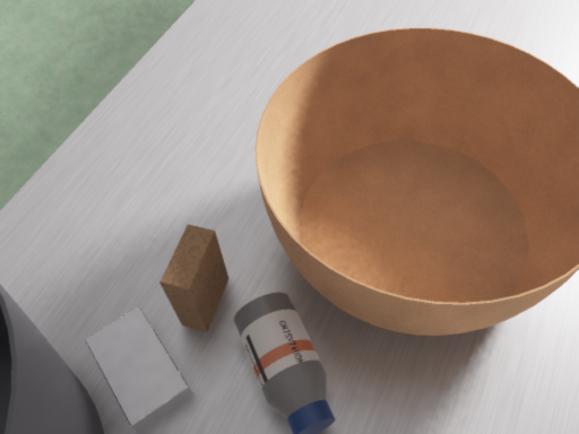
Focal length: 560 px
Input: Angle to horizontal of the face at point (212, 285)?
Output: 90°
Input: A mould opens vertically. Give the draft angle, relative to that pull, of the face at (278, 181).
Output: 17°
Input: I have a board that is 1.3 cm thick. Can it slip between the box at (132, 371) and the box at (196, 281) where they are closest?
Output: yes
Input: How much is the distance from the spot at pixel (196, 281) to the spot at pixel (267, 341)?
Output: 6.4 cm
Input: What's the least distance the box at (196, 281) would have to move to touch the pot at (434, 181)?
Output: 3.9 cm
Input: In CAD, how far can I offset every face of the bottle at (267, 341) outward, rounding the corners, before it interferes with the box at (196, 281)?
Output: 2.3 cm
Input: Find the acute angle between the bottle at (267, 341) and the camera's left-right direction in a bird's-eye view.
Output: 67°
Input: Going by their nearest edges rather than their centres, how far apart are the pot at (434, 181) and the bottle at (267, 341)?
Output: 1.8 cm
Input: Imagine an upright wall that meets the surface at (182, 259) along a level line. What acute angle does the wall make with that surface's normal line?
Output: 0°
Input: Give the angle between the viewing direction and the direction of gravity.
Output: 34°
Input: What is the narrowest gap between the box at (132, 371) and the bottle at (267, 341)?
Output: 4.6 cm
